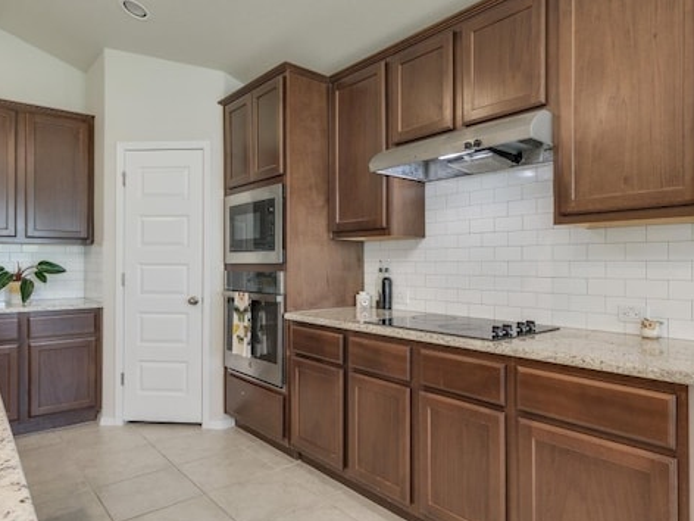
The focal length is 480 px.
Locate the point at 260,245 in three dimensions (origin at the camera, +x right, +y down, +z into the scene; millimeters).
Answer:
(-581, -105, 3249)

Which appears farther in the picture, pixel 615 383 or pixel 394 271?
pixel 394 271

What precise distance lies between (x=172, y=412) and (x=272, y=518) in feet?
5.29

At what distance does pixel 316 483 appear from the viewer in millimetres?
2700

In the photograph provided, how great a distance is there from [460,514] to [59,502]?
201 centimetres

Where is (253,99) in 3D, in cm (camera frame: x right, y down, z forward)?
(-65, -111, 332)

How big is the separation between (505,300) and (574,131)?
956mm

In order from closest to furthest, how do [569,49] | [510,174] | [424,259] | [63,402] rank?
[569,49] < [510,174] < [424,259] < [63,402]

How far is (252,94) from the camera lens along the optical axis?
10.9 ft

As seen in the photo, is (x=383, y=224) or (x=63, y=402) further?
(x=63, y=402)

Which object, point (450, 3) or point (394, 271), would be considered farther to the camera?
point (394, 271)

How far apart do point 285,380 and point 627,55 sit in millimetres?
2422

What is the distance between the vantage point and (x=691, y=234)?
6.33ft

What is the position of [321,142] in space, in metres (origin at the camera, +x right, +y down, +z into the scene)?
(-0.17, -0.78, 3.19)

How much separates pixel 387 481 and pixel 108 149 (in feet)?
10.0

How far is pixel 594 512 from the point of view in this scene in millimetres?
1620

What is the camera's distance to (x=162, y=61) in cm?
369

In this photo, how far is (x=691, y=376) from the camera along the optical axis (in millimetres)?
1388

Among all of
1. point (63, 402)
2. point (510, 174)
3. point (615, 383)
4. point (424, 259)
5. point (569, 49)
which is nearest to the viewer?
point (615, 383)

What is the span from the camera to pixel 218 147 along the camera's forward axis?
368 cm

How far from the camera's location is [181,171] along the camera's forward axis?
365 cm

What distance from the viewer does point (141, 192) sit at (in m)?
3.67

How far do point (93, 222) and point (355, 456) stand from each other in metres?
2.86
